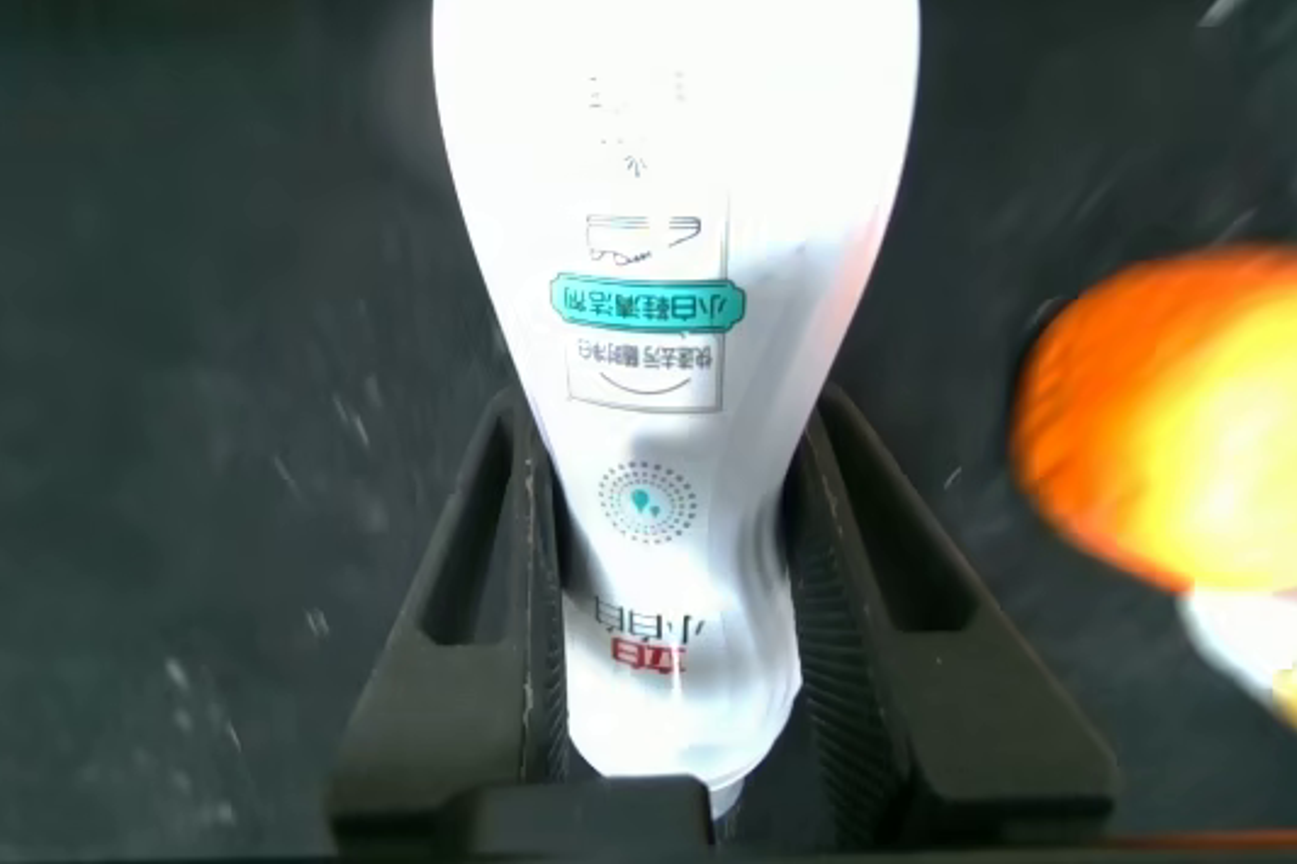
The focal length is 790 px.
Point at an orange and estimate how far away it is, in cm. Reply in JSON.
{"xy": [1203, 429], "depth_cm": 14.8}
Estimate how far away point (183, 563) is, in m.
0.21
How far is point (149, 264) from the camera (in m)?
0.19
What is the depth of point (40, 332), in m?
0.19
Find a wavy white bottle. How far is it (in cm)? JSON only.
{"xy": [677, 120], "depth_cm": 6.9}
